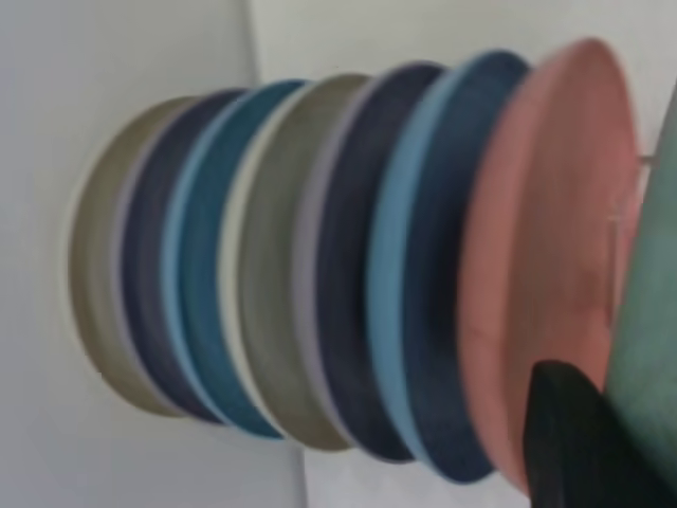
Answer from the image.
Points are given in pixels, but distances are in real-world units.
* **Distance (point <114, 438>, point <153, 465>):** 4.8 centimetres
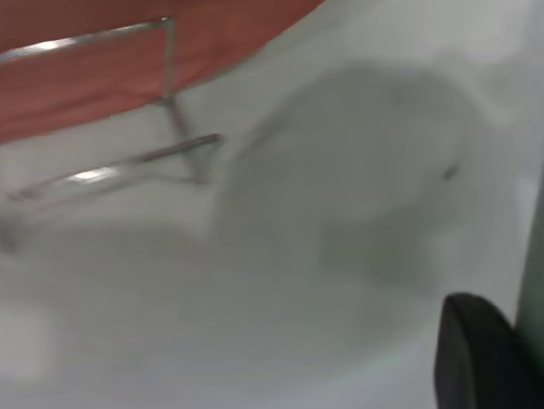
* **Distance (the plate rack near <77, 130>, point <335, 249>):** 10.6 centimetres
